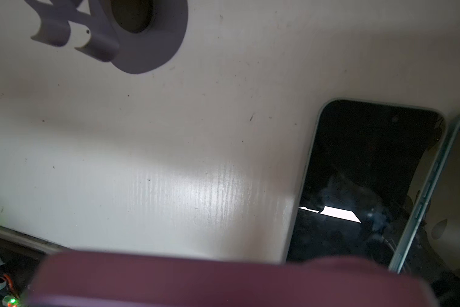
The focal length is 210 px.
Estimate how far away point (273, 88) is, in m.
0.14
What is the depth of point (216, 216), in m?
0.18
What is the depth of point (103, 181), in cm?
20.4
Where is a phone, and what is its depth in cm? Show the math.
Pixel: (372, 141)
Edges: (350, 254), (385, 104)
Span in the image = sqrt((385 - 350)**2 + (254 - 104)**2) = 154 px
Physical span ~ 9.9 cm
Depth = focal length * physical span / span in the image = 210 * 9.9 / 154 = 13.5 cm
